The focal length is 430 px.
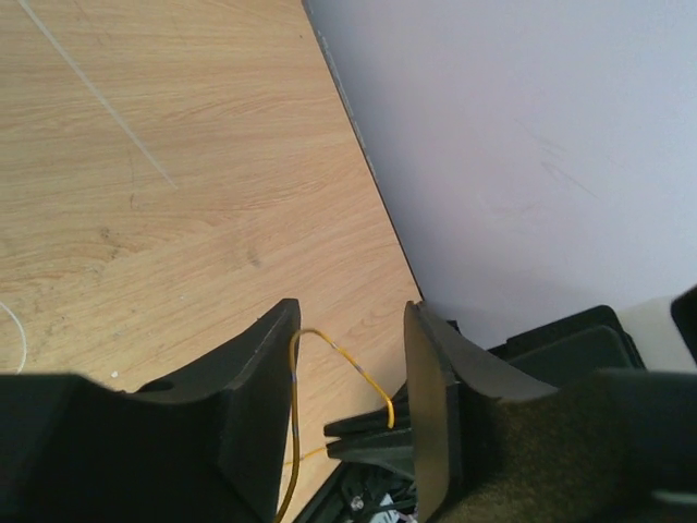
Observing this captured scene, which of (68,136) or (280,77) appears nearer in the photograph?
(68,136)

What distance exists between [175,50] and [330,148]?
9.93 inches

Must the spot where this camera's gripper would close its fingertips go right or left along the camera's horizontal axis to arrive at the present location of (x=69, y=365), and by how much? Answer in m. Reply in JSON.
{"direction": "left", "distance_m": 0.218}

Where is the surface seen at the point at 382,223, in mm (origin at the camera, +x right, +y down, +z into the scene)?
(59, -64, 716)

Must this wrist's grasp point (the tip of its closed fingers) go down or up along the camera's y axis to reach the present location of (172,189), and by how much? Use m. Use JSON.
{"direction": "up", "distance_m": 0.094}

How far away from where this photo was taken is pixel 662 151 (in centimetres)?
54.9

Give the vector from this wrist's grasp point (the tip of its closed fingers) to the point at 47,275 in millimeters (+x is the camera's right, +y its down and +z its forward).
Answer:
(-237, -7, 192)

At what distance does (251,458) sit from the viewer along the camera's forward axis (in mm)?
75

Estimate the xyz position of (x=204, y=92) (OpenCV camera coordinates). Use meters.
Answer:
(-0.169, -0.200, 0.500)

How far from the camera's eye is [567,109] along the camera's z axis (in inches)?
23.32

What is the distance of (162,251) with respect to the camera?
1.377ft

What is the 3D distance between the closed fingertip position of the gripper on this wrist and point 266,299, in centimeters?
36.4

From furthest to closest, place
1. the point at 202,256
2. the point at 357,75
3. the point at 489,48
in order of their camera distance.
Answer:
the point at 357,75, the point at 489,48, the point at 202,256

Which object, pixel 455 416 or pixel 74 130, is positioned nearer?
pixel 455 416

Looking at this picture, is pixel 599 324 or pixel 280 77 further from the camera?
pixel 280 77

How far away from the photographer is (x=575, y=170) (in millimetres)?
614

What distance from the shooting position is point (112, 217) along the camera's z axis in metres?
0.391

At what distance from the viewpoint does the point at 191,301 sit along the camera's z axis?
0.431m

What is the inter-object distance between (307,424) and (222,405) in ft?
1.562

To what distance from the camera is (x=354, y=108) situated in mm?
776

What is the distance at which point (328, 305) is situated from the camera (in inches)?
22.70

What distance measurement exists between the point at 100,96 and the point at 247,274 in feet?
0.748

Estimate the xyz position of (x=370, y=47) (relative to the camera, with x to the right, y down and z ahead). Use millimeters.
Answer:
(40, -365, 720)

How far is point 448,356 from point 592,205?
0.634 metres

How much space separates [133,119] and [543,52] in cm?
53.4

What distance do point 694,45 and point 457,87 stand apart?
11.42 inches

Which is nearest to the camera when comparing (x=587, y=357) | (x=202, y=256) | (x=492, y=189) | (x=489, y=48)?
(x=587, y=357)
